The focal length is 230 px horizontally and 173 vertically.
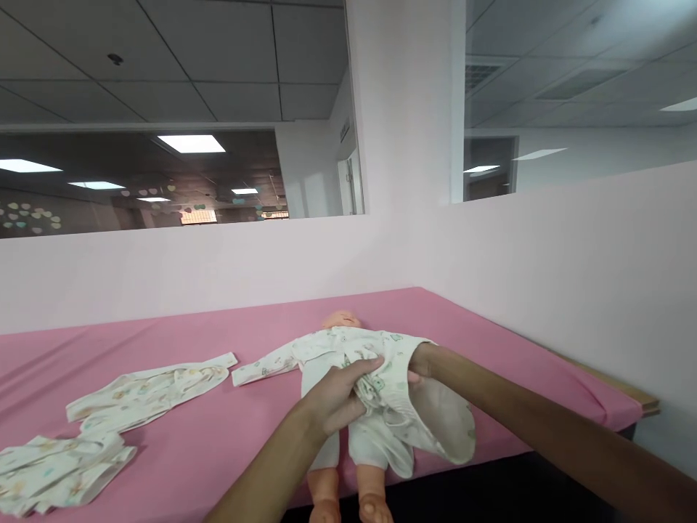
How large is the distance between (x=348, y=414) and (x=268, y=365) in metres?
0.330

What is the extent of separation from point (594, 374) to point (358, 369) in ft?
1.928

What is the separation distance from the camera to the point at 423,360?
32.1 cm

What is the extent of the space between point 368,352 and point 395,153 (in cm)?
94.7

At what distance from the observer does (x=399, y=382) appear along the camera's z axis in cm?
26.7

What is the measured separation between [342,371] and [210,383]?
1.460 feet

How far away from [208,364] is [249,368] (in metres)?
0.130

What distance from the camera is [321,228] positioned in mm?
1035

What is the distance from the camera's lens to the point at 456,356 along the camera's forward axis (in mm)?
319

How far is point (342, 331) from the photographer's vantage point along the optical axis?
55.9 centimetres

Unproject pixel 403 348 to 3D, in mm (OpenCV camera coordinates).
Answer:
(70, 150, 312)

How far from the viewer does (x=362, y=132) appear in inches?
36.83

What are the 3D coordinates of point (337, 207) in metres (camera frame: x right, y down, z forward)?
(-0.120, -0.705, 2.264)

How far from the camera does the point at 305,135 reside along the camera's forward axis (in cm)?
201.0

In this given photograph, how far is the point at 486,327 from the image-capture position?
0.695 meters

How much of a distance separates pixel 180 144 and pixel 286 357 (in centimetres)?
303.7

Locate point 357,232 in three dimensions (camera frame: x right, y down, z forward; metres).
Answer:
(0.036, -0.169, 1.035)

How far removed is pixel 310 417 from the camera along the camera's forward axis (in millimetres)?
262
